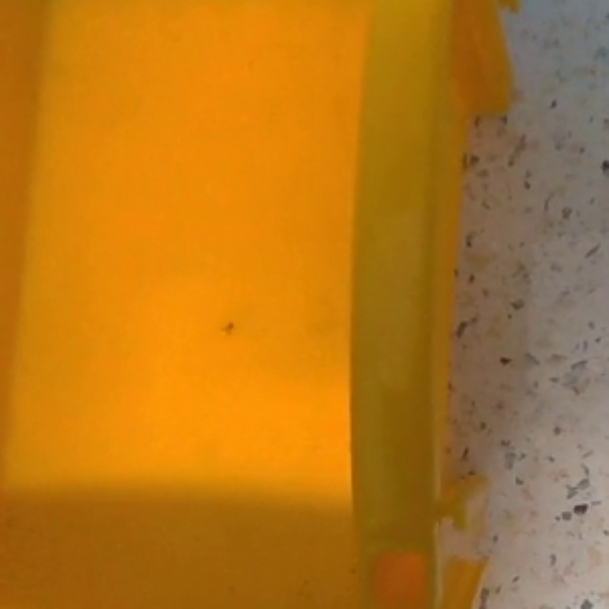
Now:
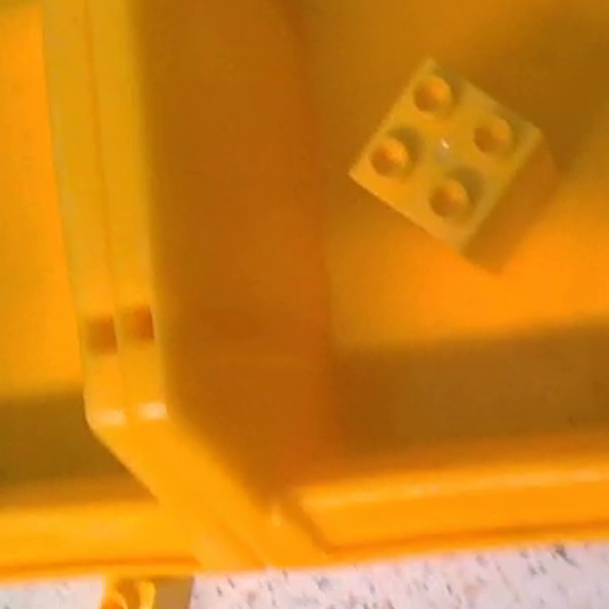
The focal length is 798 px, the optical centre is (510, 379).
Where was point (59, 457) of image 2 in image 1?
out of view
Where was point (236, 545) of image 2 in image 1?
out of view
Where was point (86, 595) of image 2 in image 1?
out of view
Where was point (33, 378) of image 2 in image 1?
out of view
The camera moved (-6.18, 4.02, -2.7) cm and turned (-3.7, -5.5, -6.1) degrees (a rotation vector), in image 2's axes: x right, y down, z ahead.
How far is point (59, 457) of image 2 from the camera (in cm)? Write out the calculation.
In image 1: out of view, so can't triangulate
Estimated depth ≈ 23.4 cm
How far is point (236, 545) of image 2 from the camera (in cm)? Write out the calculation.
In image 1: out of view, so can't triangulate
Estimated depth ≈ 17.9 cm
